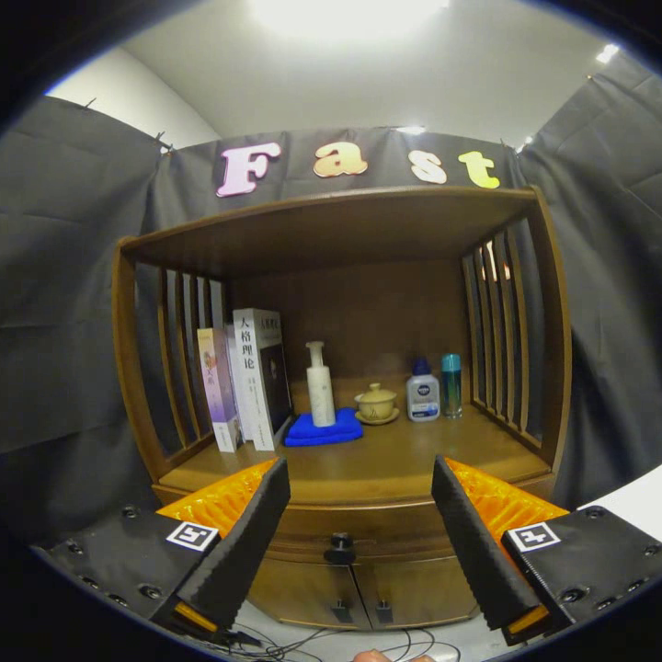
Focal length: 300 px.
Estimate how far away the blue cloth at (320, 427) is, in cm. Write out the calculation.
True size ≈ 12.5 cm
Opposite edges: (287, 433), (359, 422)
Size in pixels = √((359 - 287)² + (433 - 422)²) = 73 px
Distance = focal length × true size / size in pixels = 300 × 12.5 / 73 = 51.4 cm
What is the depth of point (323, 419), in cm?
52.5
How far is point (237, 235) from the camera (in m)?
0.355
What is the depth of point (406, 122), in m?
1.345
